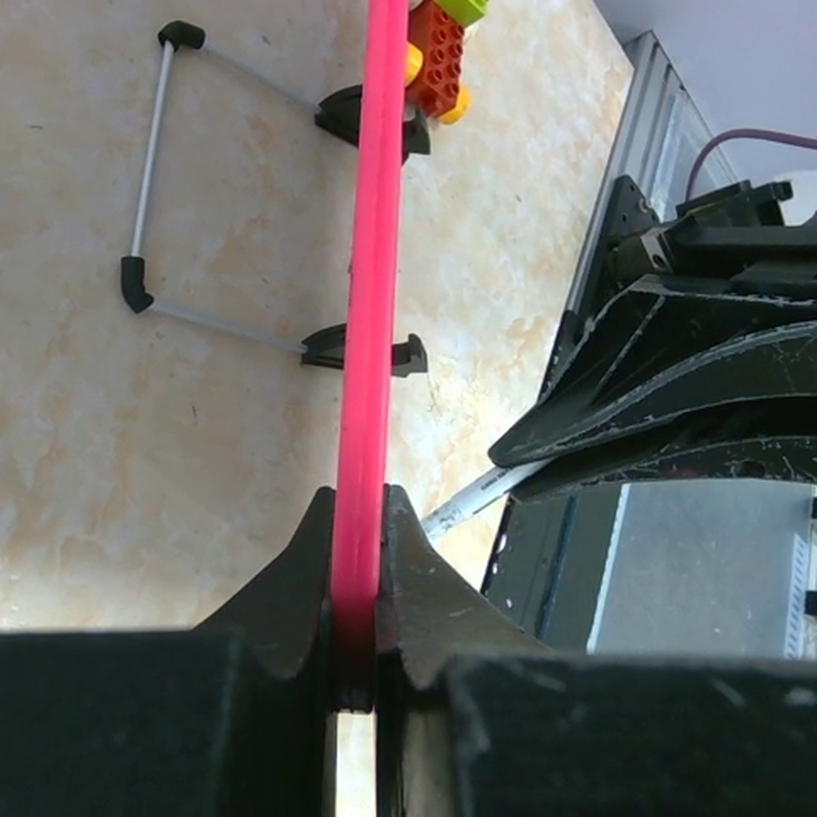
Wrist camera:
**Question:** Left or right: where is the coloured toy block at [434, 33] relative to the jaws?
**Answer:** right

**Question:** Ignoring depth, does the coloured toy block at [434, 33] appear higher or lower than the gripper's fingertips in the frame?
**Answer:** higher

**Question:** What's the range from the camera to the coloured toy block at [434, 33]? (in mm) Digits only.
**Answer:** 473

